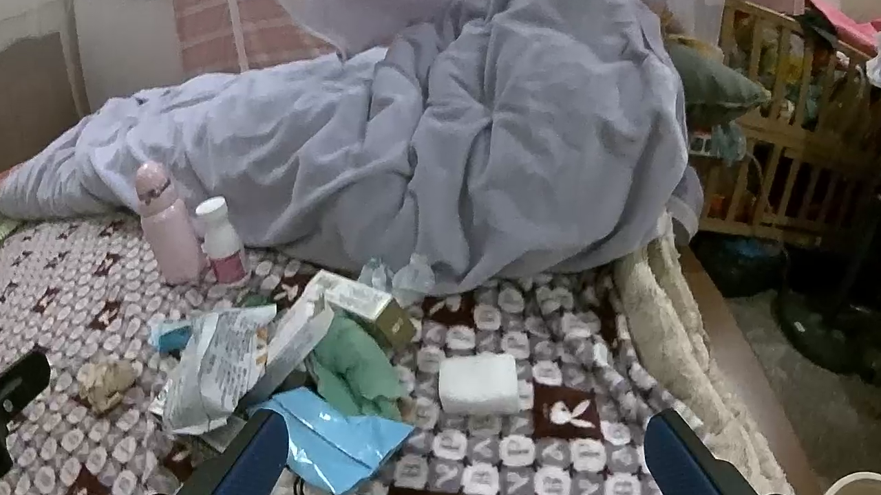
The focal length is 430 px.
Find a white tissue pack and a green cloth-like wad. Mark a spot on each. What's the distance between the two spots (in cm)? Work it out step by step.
White tissue pack: pixel (478, 383), depth ≈ 30.1 cm
Green cloth-like wad: pixel (357, 373), depth ≈ 31.2 cm
Difference across the image ≈ 9.1 cm
Depth difference = 31.2 - 30.1 = 1.1 cm
Distance = sqrt(difference across the image^2 + depth difference^2) = sqrt(9.1^2 + 1.1^2) = 9.2 cm
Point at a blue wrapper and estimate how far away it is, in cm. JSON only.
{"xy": [338, 442], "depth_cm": 24.9}
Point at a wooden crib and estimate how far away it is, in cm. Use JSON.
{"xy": [793, 137], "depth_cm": 78.2}
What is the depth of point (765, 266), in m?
0.989
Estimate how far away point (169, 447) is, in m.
0.280
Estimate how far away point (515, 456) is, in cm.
27.4
